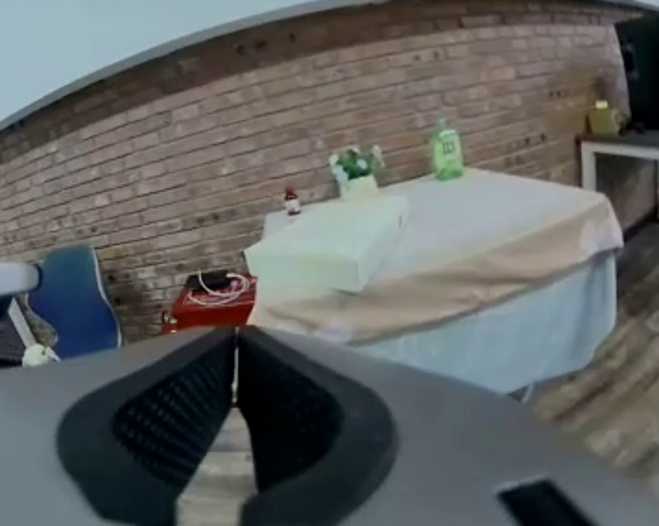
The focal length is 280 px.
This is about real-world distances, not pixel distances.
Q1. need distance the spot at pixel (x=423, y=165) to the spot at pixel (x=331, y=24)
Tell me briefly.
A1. approx 62.8 cm

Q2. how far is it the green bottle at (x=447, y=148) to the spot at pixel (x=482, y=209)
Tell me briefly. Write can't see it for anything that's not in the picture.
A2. Roughly 34.6 cm in a straight line.

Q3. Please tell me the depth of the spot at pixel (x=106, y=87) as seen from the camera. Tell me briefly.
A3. I'd say 67.8 cm.

